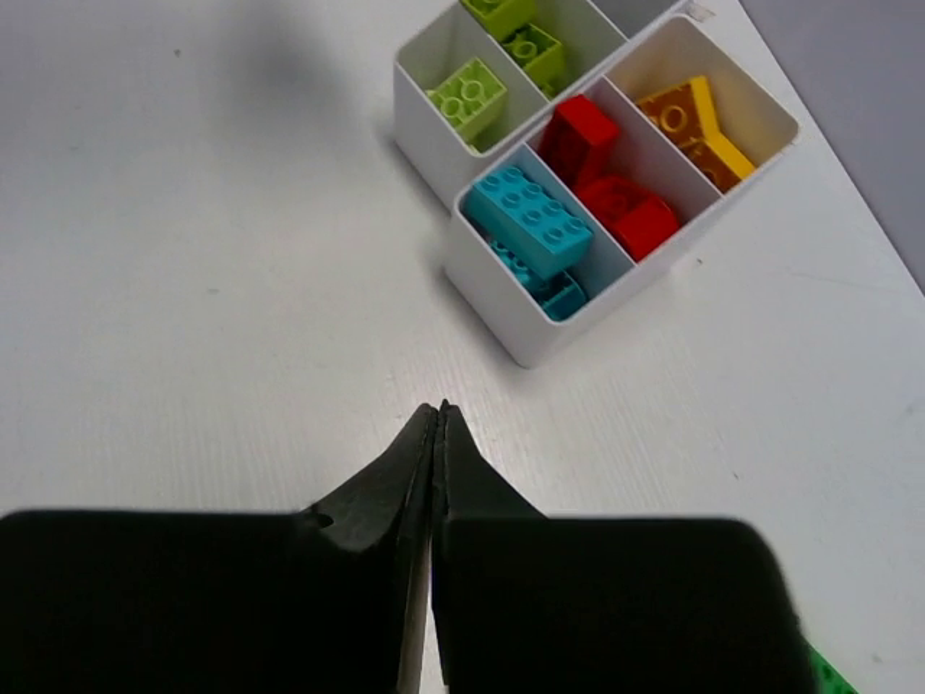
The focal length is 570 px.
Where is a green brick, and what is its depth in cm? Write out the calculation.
Location: (470, 97)
Endpoints: (451, 75), (492, 122)
Size in pixels = √((492 − 451)² + (122 − 75)²) = 62 px
Physical size ≈ 3.9 cm
Distance from the camera = focal length × physical size / size in pixels = 570 × 3.9 / 62 = 35.9 cm
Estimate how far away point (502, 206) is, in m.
0.299
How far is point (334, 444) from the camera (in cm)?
32.5
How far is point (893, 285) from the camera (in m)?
0.423
